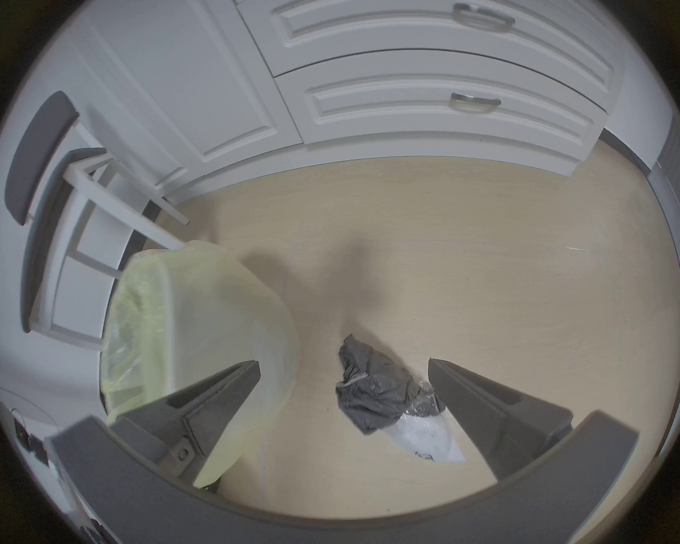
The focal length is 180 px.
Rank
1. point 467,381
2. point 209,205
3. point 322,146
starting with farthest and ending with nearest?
point 209,205, point 322,146, point 467,381

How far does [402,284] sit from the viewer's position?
1.017ft

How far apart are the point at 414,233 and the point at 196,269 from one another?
0.35 metres

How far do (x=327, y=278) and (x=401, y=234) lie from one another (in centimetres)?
16.7

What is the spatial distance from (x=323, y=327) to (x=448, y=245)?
27.5 cm

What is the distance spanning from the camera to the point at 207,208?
0.58 metres

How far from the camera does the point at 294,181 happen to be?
48.6cm

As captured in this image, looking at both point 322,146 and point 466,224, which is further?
point 322,146

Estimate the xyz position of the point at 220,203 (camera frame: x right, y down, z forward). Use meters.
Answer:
(-0.428, -0.247, 0.563)

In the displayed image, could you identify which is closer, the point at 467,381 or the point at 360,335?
the point at 467,381

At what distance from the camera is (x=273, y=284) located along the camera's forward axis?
37.9 centimetres

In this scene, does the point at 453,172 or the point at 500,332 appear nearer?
the point at 500,332

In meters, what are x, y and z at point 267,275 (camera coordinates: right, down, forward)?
(-0.160, 0.006, 0.392)

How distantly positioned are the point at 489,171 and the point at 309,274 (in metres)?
0.51

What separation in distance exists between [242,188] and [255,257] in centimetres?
31.5

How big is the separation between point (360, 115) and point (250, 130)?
0.28 metres

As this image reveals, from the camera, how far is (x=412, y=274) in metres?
0.31

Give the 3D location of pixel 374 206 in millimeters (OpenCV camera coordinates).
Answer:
(76, -144, 384)

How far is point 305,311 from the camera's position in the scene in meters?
0.34

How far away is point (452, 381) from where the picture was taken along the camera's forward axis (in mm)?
67

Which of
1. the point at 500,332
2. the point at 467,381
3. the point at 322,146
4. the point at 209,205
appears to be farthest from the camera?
the point at 209,205

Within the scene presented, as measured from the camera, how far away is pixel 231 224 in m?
0.49

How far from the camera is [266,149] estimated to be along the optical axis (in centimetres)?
42.9
